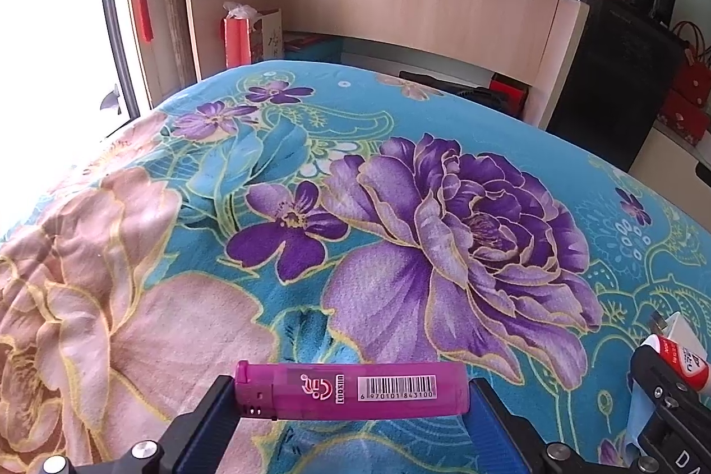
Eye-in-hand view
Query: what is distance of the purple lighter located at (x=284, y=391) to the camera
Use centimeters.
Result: About 10.7 cm.
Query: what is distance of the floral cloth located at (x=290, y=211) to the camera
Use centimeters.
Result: About 19.3 cm.
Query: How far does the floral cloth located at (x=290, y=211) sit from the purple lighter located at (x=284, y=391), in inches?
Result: Around 4.6 in.
